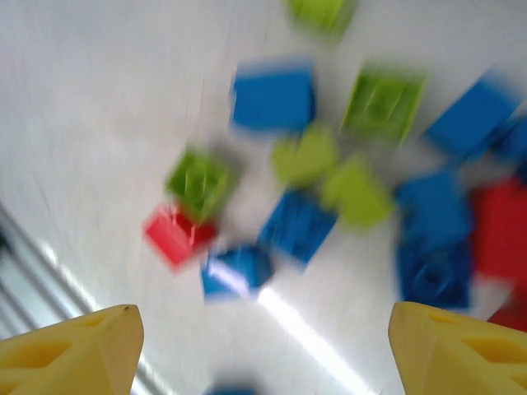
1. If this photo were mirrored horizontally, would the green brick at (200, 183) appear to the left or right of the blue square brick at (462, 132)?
right
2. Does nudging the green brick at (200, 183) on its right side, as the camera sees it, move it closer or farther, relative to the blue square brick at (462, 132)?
farther
